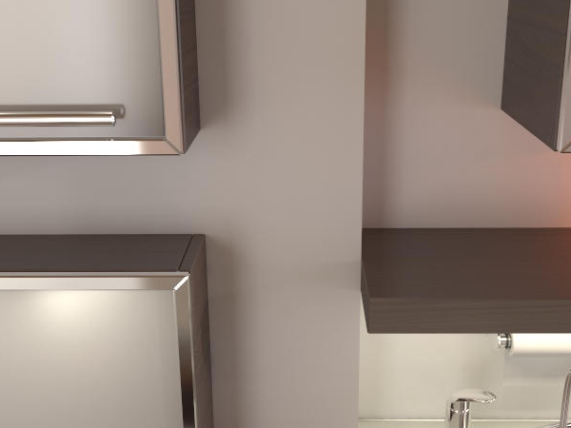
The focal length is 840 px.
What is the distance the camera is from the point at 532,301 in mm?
1075

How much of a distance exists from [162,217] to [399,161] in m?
0.39

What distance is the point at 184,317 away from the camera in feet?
3.53

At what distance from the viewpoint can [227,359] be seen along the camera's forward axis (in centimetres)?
127

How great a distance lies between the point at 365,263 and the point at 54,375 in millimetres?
453

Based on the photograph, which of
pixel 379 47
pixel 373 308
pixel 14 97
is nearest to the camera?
pixel 14 97

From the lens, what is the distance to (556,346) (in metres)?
1.31

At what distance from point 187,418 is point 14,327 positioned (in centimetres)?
25

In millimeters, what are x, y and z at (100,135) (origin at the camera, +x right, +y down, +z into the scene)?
(-222, -94, 1017)

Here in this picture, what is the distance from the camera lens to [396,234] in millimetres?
1333

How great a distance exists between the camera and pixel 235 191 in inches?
47.2

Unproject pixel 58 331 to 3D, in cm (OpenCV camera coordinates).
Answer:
(-30, 15, 109)

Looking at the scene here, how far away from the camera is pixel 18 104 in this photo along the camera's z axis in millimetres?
1009

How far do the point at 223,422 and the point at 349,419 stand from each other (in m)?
0.20

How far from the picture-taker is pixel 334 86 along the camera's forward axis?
1152 mm

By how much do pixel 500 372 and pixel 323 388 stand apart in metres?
0.34

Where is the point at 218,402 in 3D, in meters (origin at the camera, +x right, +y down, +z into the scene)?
(-0.10, 0.29, 1.30)

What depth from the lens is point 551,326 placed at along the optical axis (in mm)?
1083

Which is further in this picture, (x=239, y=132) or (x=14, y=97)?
(x=239, y=132)

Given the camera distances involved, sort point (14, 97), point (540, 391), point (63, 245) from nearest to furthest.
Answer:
point (14, 97) < point (63, 245) < point (540, 391)

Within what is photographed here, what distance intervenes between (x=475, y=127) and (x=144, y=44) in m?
0.57

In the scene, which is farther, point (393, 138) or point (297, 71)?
point (393, 138)

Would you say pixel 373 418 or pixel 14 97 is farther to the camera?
pixel 373 418
